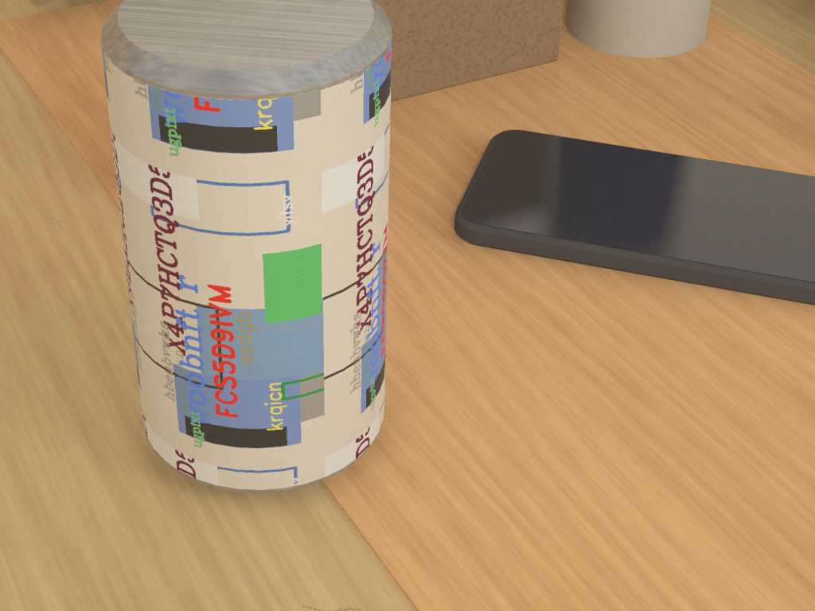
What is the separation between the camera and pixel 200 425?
357mm

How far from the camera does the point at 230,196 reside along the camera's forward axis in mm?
314

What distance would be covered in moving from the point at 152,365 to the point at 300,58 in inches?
3.72

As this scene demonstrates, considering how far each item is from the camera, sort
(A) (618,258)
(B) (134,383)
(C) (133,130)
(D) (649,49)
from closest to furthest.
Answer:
(C) (133,130) < (B) (134,383) < (A) (618,258) < (D) (649,49)

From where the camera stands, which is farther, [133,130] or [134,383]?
[134,383]

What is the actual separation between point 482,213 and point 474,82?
0.362 feet

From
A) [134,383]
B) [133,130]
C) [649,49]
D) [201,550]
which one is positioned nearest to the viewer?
[133,130]

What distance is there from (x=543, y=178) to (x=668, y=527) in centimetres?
16.0

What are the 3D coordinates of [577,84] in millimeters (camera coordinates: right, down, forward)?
(67, -87, 565)

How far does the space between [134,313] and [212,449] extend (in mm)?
39

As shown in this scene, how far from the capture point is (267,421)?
353mm

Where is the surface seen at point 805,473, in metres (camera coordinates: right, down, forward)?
(0.107, 0.045, 0.384)

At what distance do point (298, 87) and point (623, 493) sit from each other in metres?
0.145

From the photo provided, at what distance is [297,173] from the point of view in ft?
1.029

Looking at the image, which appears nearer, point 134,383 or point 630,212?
point 134,383

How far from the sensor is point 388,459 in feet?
1.260

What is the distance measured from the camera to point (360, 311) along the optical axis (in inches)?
13.77

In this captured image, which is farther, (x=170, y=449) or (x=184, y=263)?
(x=170, y=449)

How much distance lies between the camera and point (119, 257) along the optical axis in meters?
0.461

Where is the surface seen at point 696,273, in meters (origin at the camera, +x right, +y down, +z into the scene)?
(0.091, -0.010, 0.450)

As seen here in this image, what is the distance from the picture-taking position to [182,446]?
0.365m

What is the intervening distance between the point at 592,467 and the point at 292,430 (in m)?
0.084

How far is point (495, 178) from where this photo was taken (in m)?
0.489
